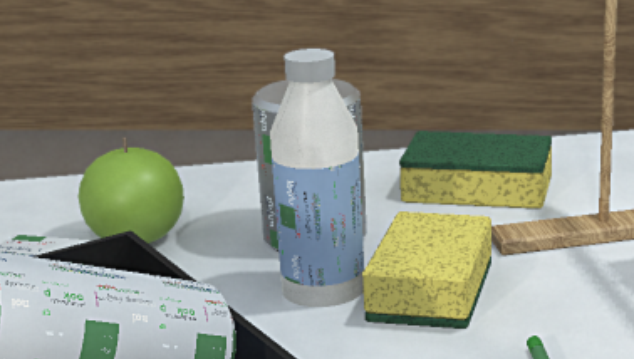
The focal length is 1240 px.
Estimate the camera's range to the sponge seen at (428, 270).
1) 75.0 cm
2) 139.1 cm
1

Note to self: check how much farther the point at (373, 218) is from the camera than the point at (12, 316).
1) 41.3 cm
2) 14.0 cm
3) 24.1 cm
1

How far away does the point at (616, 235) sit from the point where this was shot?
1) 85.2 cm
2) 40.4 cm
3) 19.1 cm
1

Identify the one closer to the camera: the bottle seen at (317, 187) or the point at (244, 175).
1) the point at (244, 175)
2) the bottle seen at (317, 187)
2

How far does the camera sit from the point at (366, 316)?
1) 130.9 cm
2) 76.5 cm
2

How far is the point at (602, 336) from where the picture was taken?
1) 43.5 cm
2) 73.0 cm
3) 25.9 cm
2

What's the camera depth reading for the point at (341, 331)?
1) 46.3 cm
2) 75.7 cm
2

